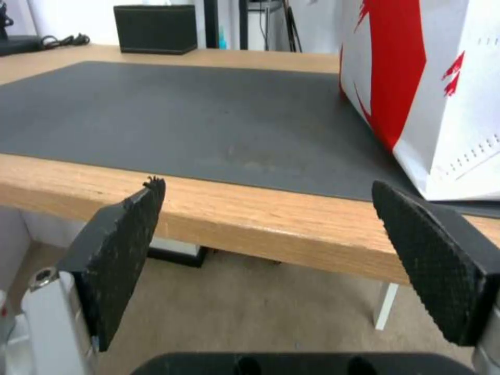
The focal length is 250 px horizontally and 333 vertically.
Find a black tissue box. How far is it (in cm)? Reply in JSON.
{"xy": [150, 29], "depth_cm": 72.9}
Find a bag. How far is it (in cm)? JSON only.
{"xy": [421, 60], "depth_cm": 20.9}
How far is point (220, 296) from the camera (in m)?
1.117
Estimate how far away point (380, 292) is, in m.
1.044
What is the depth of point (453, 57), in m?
0.190
